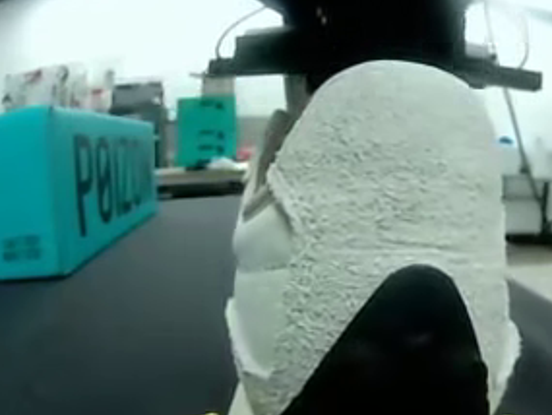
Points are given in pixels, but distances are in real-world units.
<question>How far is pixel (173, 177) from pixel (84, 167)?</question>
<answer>Around 2.16 m.</answer>
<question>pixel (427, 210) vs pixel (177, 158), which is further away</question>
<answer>The farther one is pixel (177, 158).</answer>
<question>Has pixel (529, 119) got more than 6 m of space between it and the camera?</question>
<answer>no</answer>
